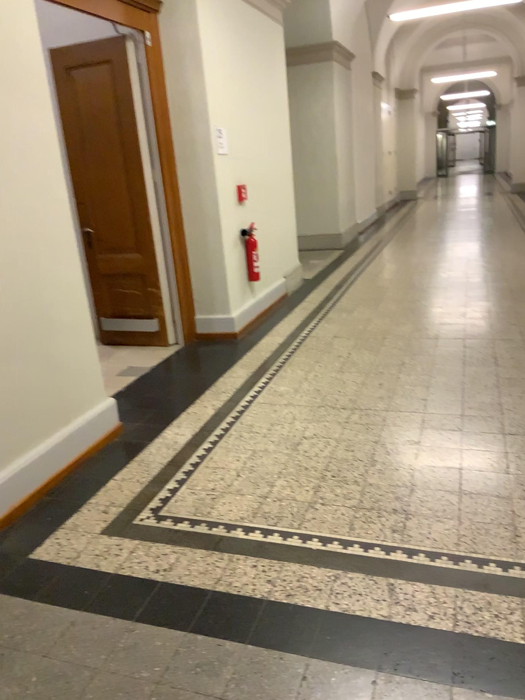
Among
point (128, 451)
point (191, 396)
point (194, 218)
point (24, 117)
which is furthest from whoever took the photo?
point (194, 218)

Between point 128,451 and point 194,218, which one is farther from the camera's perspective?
point 194,218

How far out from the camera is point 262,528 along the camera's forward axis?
92.9 inches

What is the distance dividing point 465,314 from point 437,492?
110 inches

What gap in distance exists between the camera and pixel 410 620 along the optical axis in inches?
71.5

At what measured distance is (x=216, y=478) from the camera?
9.06 ft

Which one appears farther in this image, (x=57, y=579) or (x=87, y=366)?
(x=87, y=366)

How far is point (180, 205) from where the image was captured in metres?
4.75

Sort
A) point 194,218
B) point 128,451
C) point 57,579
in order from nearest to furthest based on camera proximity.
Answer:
point 57,579 → point 128,451 → point 194,218

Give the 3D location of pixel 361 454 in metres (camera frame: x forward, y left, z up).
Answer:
(2.87, -0.49, -0.55)

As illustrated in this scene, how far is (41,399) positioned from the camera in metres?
2.81

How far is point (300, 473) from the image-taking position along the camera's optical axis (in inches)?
108

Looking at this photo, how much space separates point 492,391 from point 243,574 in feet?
6.64

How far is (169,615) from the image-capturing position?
1.92 meters

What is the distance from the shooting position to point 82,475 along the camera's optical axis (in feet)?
9.41

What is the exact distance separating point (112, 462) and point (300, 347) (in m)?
1.95

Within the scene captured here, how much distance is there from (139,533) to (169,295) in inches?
105

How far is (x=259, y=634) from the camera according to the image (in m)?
1.81

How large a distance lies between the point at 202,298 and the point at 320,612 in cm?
341

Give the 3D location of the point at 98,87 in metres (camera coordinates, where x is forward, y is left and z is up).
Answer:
(4.41, 1.23, 1.93)

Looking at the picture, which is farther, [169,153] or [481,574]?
[169,153]

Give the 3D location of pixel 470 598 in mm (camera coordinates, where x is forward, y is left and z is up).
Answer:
(1875, -673, -826)

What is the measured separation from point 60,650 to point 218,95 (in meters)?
4.25
